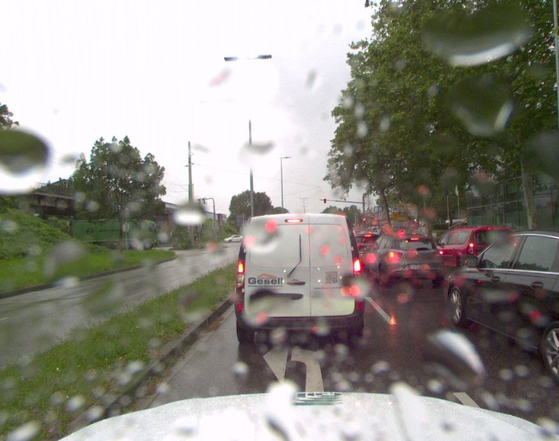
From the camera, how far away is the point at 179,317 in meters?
6.98

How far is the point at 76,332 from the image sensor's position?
6.74m

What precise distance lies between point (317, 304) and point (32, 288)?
13641 mm

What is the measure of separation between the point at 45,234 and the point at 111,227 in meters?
20.0

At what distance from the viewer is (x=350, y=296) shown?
5.55 meters

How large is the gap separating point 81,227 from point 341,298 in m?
50.6

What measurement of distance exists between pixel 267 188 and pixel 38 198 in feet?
158

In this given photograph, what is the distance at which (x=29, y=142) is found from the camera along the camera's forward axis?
19.8 meters

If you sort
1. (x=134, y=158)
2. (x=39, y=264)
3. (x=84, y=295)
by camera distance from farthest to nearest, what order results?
1. (x=134, y=158)
2. (x=39, y=264)
3. (x=84, y=295)

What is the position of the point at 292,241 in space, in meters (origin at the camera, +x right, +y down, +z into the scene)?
(0.18, 0.28, 5.63)

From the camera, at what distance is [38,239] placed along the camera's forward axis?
1235 inches

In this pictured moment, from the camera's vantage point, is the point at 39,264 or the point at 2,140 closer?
the point at 2,140

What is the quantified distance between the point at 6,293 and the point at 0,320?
546 centimetres

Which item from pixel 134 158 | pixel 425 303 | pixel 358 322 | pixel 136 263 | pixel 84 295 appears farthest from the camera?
pixel 134 158

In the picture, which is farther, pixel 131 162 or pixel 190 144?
pixel 190 144

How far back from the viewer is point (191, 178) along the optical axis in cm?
5392

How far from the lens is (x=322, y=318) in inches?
215

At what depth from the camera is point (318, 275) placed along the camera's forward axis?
5.58 metres

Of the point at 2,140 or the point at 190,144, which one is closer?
the point at 2,140

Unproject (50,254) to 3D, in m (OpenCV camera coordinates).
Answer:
(-14.36, 2.12, 28.13)

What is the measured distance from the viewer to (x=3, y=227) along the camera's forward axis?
30610 mm

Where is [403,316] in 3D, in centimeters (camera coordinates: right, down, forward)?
(327, 248, 1113)

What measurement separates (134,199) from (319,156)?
28.7 meters
